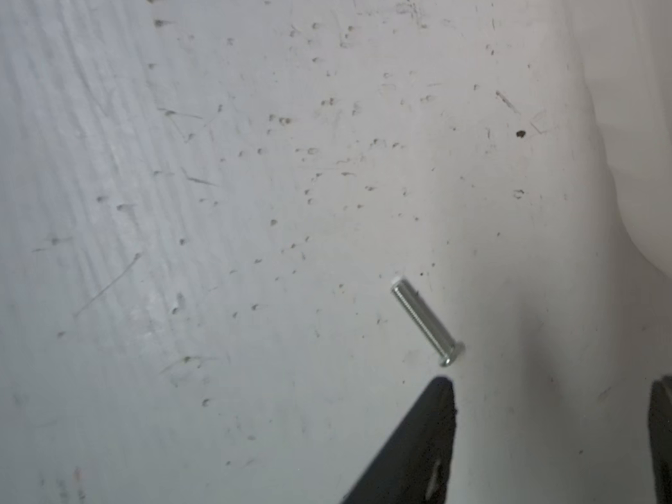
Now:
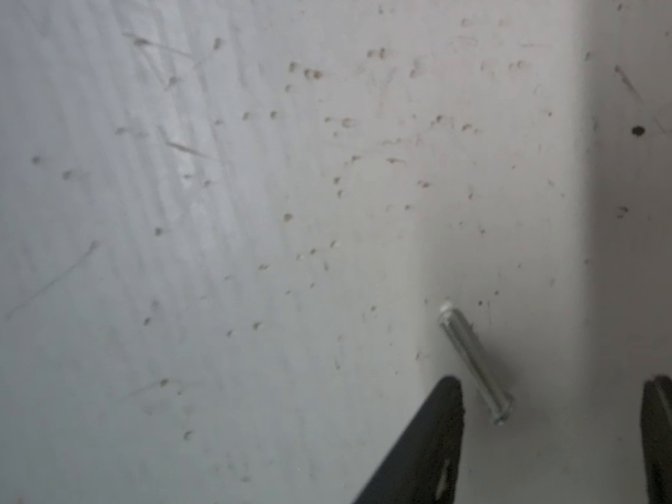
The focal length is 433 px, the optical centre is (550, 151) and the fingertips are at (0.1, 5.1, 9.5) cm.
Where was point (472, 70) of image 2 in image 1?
[395, 105]
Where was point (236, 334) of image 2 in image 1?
[240, 315]
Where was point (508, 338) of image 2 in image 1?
[446, 299]
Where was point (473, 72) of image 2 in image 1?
[395, 106]
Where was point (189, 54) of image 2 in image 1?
[201, 117]
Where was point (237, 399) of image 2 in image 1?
[242, 368]
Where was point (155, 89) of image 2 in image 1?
[179, 142]
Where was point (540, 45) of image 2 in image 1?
[440, 84]
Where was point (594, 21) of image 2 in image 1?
[475, 64]
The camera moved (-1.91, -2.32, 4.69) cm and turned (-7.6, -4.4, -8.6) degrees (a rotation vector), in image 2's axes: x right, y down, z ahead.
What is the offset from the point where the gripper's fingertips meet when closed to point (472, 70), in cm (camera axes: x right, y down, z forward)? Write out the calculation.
Match in image 1: (395, 105)
Lens distortion: small
Without the rotation = (395, 105) rotated by (7.6, 4.4, 8.6) degrees = (441, 27)
Shift in y = 27 − 70 = -43 px
Pixels from centre = 27 − 151 = -124 px
Depth = (focal length × move down − pixels from centre × move ahead) ÷ shift = (433 × (-2.32) − (-124) × 4.69) ÷ (-43) = (-1004.56 − (-581.56)) ÷ (-43) = -423 ÷ (-43) = 9.8 cm
Right of the camera = (x − centre x) × depth ÷ focal length = (472 − 550) × 9.8 ÷ 433 = -1.8 cm
Down from the camera = (y − centre y) × depth ÷ focal length = (70 − 151) × 9.8 ÷ 433 = -1.8 cm
Offset = (right, down, depth) − fingertips = (-1.8, -1.8, 9.8) − (0.1, 5.1, 9.5) = (-1.9, -6.9, 0.3) cm
Between the fingers? no
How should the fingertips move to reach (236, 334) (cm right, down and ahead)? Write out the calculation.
Match in image 1: (240, 315)
Lens distortion: small
Without the rotation = (240, 315) rotated by (7.6, 4.4, 8.6) degrees = (282, 205)
Shift in y = 205 − 334 = -129 px
Pixels from centre = 205 − 151 = 54 px
Depth = (focal length × move down − pixels from centre × move ahead) ÷ shift = (433 × (-2.32) − 54 × 4.69) ÷ (-129) = (-1004.56 − 253.26) ÷ (-129) = -1257.82 ÷ (-129) = 9.8 cm
Right of the camera ≈ -7.2 cm
Down from the camera ≈ 3.8 cm
Offset = (right, down, depth) − fingertips = (-7.2, 3.8, 9.8) − (0.1, 5.1, 9.5) = (-7.3, -1.3, 0.3) cm
Between the fingers? no
